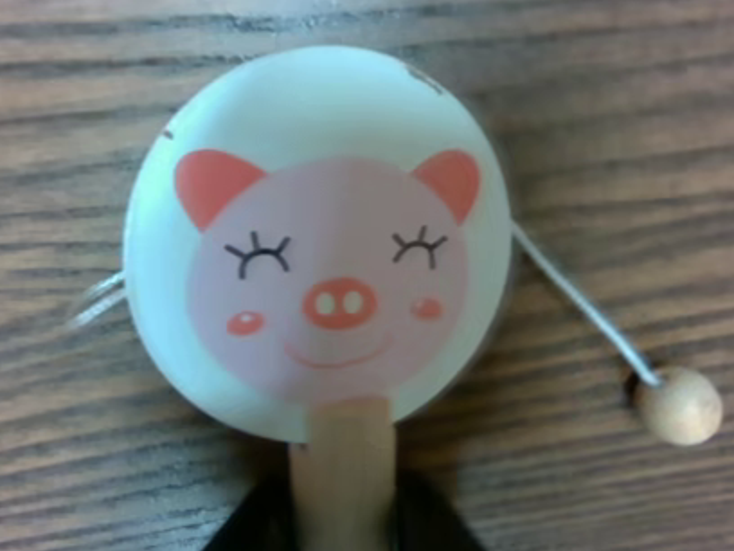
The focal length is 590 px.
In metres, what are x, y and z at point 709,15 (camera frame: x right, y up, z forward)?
(0.047, 0.036, 0.083)

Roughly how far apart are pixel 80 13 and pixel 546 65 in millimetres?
64

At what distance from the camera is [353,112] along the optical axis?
68mm

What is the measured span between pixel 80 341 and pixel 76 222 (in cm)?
1.8

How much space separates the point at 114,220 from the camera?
0.274 feet

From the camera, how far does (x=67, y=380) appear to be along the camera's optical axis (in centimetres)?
8.8

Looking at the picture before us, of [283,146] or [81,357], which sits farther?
[81,357]

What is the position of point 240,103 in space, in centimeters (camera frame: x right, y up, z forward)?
(-1.5, 2.0, 6.7)

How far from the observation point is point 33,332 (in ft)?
0.28

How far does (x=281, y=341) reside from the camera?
0.07 meters

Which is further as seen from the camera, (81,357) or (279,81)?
(81,357)

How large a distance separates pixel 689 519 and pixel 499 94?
79mm

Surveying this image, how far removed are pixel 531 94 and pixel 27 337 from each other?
8.3 cm

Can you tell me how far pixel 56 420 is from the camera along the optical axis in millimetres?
90

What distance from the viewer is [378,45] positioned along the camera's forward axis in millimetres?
81

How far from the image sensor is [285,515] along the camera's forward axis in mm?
82

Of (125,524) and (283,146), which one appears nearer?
(283,146)

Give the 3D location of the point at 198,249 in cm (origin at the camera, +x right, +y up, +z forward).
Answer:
(-2.0, 0.3, 6.9)

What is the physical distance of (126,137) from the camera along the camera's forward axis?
3.19 inches

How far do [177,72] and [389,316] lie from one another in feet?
0.14

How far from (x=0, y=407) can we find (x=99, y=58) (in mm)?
56
